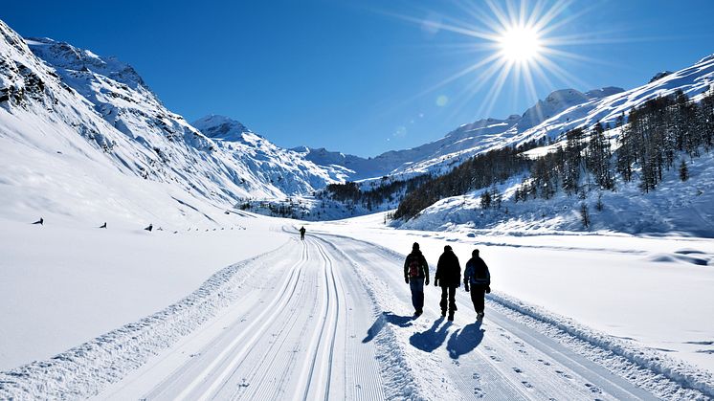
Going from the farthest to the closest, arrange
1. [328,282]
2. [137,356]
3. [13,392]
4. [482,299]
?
[328,282], [482,299], [137,356], [13,392]

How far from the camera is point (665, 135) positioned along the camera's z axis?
62219 mm

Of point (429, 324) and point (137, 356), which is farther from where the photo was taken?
point (429, 324)

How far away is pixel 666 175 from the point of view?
5322 cm

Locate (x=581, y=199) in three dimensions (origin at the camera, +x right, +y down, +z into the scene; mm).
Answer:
(39661, -169, 57969)

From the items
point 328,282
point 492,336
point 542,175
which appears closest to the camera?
point 492,336

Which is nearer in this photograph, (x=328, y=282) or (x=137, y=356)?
(x=137, y=356)

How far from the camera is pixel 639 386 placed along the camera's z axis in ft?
17.2

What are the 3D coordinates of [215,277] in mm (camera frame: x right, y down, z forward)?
(-5608, 3042, 13031)

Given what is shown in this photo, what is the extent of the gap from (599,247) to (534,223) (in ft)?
107

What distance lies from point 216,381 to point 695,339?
31.6ft

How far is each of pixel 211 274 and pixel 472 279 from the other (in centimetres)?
1037

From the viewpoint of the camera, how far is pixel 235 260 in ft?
58.3

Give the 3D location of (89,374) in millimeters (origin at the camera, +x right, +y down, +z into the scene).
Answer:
(-4186, 2726, 5133)

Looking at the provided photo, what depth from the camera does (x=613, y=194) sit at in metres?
54.9

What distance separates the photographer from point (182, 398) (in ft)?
15.3

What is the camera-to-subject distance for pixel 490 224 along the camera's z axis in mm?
65750

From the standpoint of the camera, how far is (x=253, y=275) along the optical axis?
14.5 metres

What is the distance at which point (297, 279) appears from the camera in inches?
565

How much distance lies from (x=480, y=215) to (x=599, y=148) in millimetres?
35738

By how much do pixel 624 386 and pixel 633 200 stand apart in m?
58.6

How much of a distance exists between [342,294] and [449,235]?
3588 cm

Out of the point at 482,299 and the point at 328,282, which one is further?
the point at 328,282
